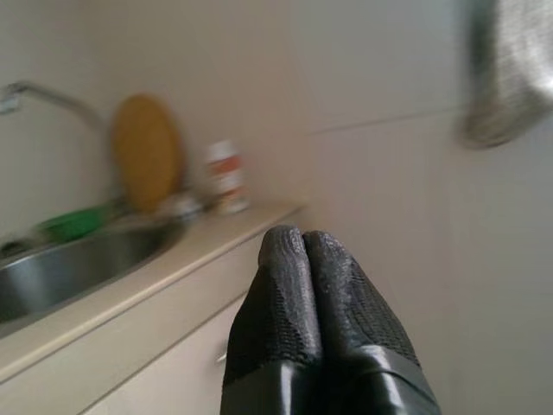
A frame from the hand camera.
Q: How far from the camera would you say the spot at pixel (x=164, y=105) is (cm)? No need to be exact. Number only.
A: 80
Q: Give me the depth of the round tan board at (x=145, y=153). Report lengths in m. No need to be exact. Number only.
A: 0.84
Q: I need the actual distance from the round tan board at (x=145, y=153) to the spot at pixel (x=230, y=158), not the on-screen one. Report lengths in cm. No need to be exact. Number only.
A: 29
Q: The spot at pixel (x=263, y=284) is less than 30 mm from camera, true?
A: No.
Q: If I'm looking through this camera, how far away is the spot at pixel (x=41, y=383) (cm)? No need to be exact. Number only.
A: 33
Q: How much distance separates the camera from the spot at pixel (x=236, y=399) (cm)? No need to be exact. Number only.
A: 6
